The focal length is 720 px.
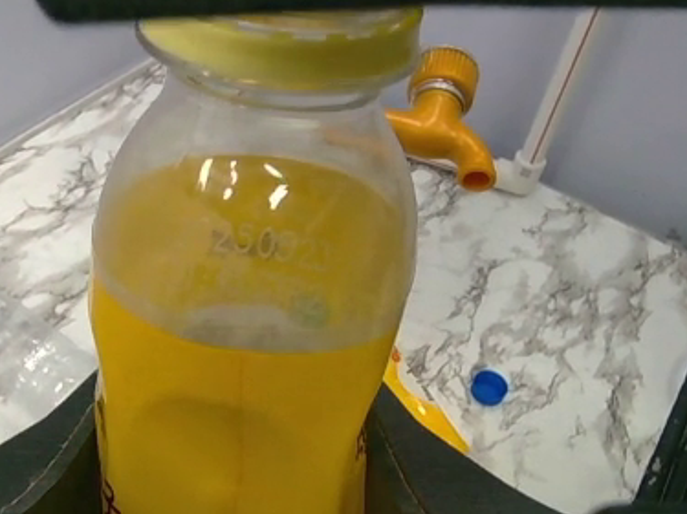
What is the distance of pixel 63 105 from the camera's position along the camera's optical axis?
84.5 centimetres

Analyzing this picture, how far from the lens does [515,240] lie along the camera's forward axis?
2.596 ft

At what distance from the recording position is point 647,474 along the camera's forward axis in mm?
614

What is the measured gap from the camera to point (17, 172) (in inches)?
29.53

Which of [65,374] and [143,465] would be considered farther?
[65,374]

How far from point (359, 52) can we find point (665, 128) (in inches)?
32.33

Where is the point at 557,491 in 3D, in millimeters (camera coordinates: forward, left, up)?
(589, -172, -190)

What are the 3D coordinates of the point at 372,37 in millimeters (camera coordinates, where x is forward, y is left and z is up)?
(73, -3, 22)

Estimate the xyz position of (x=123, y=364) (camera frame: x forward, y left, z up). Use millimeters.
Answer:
(85, 27, -13)

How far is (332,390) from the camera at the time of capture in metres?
0.089

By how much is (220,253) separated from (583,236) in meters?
0.783

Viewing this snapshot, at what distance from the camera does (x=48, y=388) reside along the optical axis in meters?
0.576

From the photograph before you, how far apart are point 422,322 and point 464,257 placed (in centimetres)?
10.6

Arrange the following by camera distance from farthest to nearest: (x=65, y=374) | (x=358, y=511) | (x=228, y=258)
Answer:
1. (x=65, y=374)
2. (x=358, y=511)
3. (x=228, y=258)

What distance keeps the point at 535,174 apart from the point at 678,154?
0.153 m

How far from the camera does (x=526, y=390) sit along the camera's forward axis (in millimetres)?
655

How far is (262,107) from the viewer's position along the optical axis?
76 mm

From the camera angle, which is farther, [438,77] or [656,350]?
[656,350]

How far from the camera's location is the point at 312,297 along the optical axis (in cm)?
8.2

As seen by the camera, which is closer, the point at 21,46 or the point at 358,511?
the point at 358,511

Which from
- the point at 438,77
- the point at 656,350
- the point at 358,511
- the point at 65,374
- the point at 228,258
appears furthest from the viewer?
the point at 656,350

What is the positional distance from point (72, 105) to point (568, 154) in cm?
59.8

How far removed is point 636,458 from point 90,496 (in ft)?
2.020
